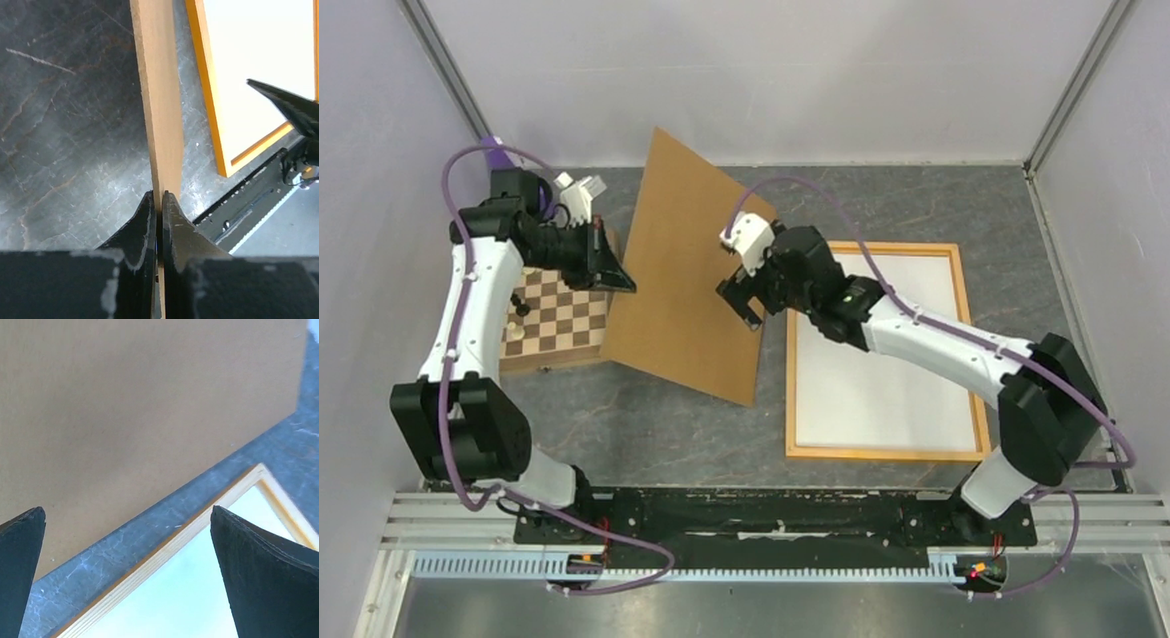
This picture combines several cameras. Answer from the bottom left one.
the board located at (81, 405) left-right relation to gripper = left
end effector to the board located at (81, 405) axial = 9.7 cm
